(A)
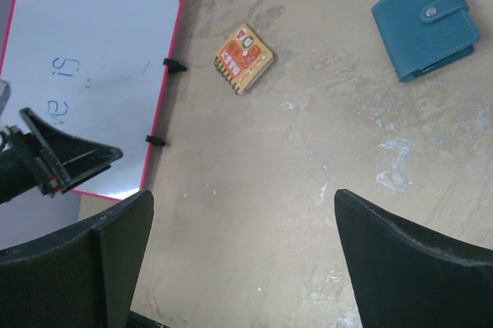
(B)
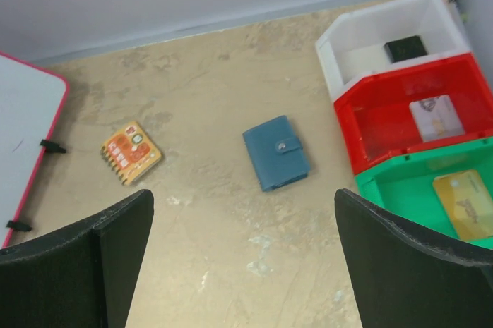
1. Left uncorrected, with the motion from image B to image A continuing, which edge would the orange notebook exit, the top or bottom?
Top
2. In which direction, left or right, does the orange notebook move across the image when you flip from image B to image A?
Right
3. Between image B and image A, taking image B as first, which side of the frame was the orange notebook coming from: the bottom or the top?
The bottom
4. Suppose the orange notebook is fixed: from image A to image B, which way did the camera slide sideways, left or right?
Right
